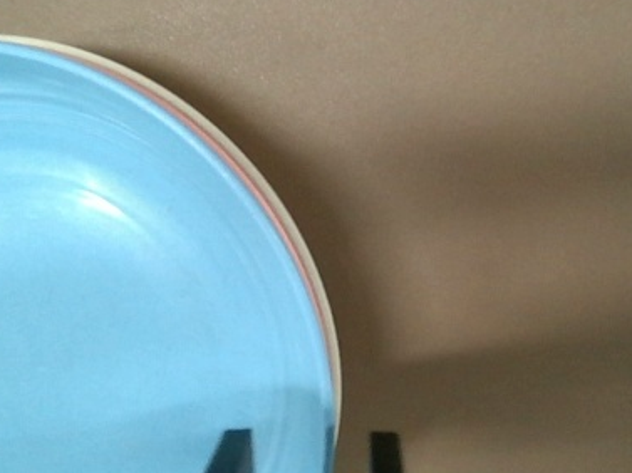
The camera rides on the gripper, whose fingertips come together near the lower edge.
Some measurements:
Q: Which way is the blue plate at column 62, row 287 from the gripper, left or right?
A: left
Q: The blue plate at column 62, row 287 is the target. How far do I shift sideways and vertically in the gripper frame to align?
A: left 8.1 cm, then up 3.9 cm
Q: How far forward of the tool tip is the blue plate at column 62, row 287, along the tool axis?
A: 4.4 cm
